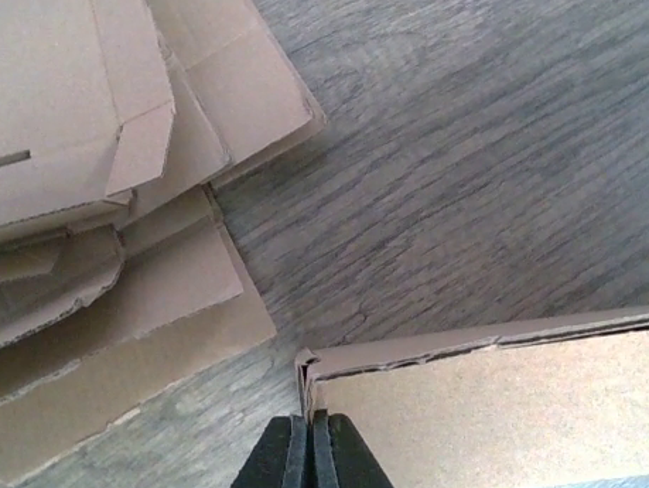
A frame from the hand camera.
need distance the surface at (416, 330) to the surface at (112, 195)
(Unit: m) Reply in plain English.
Just about 0.140 m.
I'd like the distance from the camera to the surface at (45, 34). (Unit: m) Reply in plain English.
Depth: 0.236 m.
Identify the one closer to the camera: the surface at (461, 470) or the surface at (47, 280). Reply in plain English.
Should be the surface at (461, 470).
